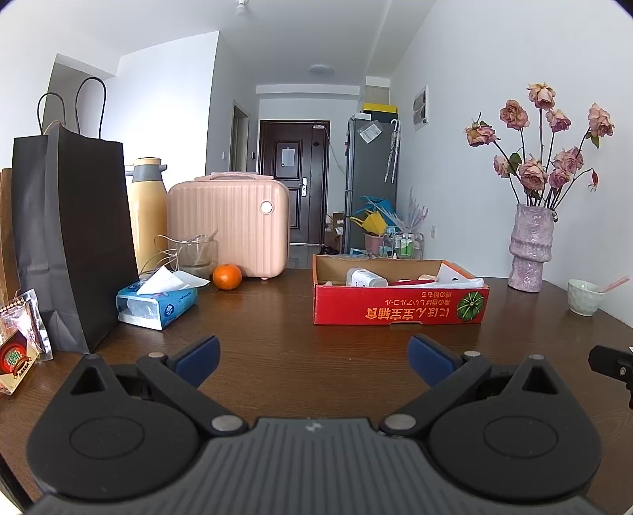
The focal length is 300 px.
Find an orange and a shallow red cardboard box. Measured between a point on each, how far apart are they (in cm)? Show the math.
Orange: at (226, 276), depth ≈ 61.4 cm
Shallow red cardboard box: at (400, 309), depth ≈ 48.3 cm
Gap in the image plane ≈ 33.6 cm
Depth gap = 61.4 - 48.3 = 13.1 cm
Total distance = sqrt(gap in the image plane^2 + depth gap^2) = sqrt(33.6^2 + 13.1^2) = 36.1 cm
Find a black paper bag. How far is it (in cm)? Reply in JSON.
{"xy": [71, 238], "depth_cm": 30.4}
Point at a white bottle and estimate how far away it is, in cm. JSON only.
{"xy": [366, 277], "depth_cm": 54.5}
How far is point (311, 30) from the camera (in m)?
2.390
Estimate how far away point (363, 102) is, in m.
3.698
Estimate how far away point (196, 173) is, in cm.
268.1
